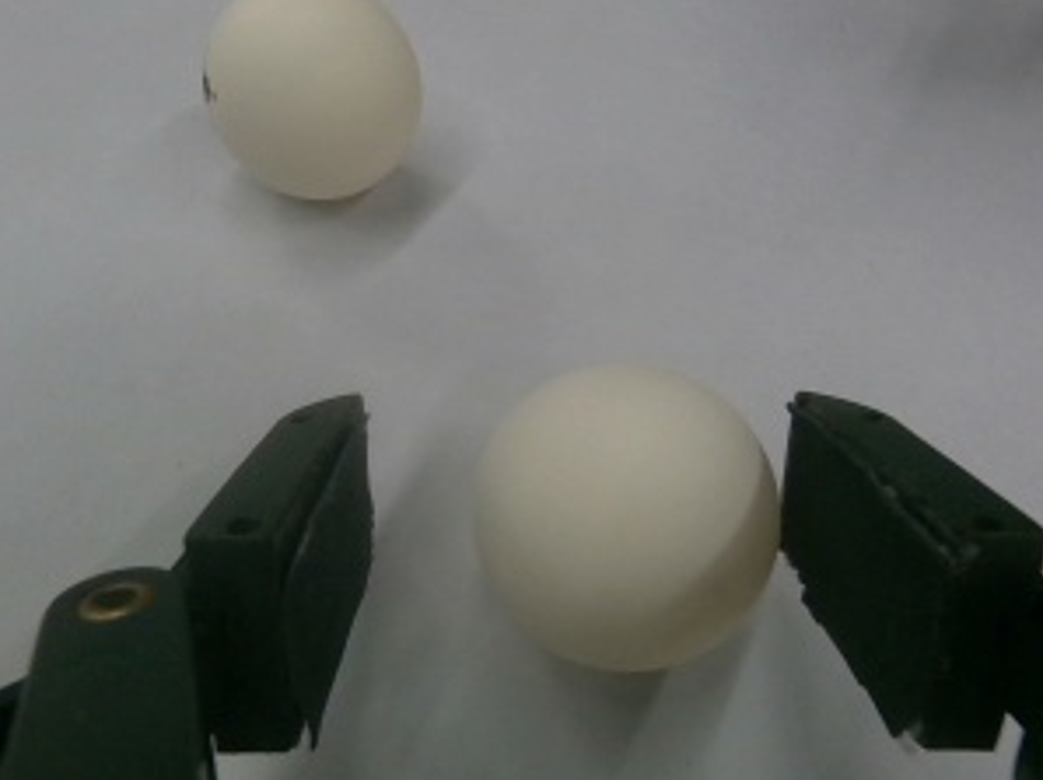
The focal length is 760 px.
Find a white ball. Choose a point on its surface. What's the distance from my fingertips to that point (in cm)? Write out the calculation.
Where the fingertips would meet: at (569, 452), depth ≈ 11.4 cm
White ball: at (624, 515), depth ≈ 7.5 cm
Forward = object depth − fingertip depth = 7.5 − 11.4 = -3.9 cm
Right of the fingertips ≈ 0.2 cm
Down from the fingertips ≈ 0.4 cm
Distance = √(forward² + right² + down²) = √((-3.9)² + 0.2² + 0.4²) = 3.9 cm
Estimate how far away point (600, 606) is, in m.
0.081
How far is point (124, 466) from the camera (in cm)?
12.0
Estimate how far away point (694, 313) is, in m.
0.153
